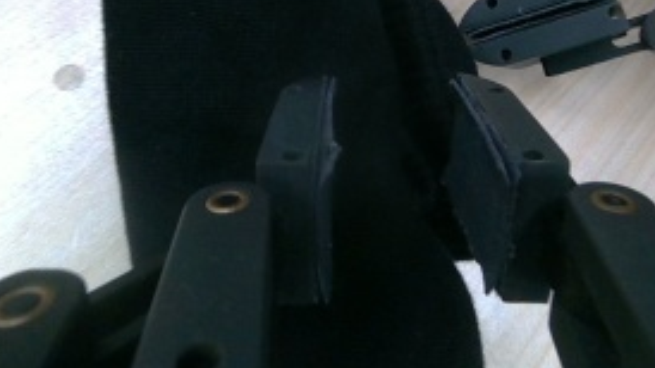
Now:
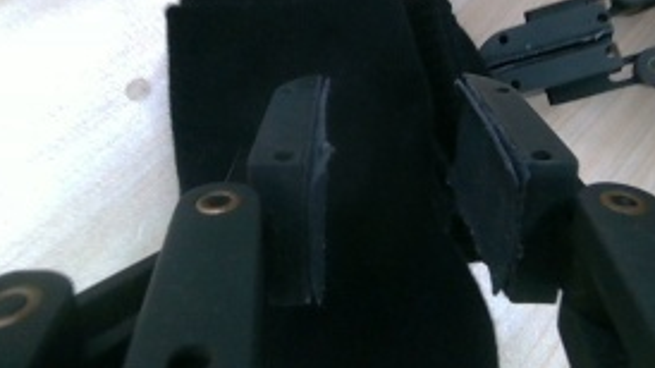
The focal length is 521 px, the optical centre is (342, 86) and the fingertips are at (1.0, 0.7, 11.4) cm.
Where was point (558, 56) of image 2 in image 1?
[554, 19]
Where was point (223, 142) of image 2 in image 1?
[183, 135]
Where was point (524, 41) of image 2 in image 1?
[516, 4]
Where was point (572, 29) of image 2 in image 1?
out of view
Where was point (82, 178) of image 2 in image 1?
[10, 177]
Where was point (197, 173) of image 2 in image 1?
[148, 170]
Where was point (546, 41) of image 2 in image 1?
[540, 3]
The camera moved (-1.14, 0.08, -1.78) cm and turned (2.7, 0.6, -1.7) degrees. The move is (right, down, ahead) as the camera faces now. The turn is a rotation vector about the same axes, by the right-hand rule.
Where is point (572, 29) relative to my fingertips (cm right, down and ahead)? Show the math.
In image 1: out of view, so can't triangulate
Depth ≈ 14.5 cm
Right of the camera = (x − centre x) × depth / focal length = (572 − 342) × 14.5 / 521 = 6.4 cm
Down from the camera = (y − centre y) × depth / focal length = (29 − 86) × 14.5 / 521 = -1.6 cm
Offset = (right, down, depth) − fingertips = (6.4, -1.6, 14.5) − (1.0, 0.7, 11.4) = (5.4, -2.3, 3.1) cm
Between the fingers? no
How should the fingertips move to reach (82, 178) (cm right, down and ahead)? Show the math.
In image 1: (10, 177)
Lens distortion: small
Without the rotation = (10, 177) rotated by (-2.7, -0.6, 1.7) degrees = (-4, 193)
Shift in x = -4 − 82 = -86 px
Pixels from centre = -4 − 342 = -346 px
Depth = (focal length × move right − pixels from centre × move ahead) / shift = (521 × (-1.14) − (-346) × (-1.78)) / (-86) = (-593.94 − 615.88) / (-86) = -1209.82 / (-86) = 14.1 cm
Right of the camera = (x − centre x) × depth / focal length = (82 − 342) × 14.1 / 521 = -7.0 cm
Down from the camera = (y − centre y) × depth / focal length = (178 − 86) × 14.1 / 521 = 2.5 cm
Offset = (right, down, depth) − fingertips = (-7.0, 2.5, 14.1) − (1.0, 0.7, 11.4) = (-8.0, 1.8, 2.7) cm
Between the fingers? no
